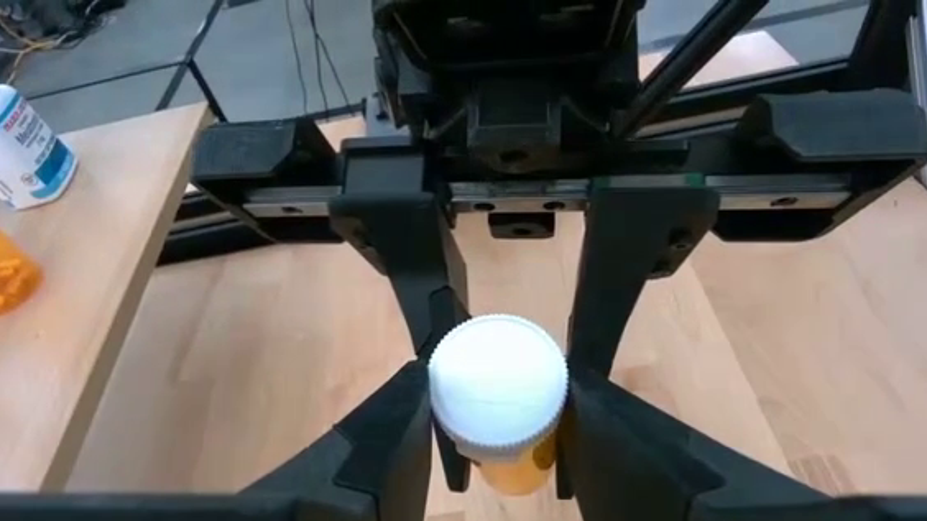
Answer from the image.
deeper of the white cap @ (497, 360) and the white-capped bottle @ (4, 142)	The white-capped bottle
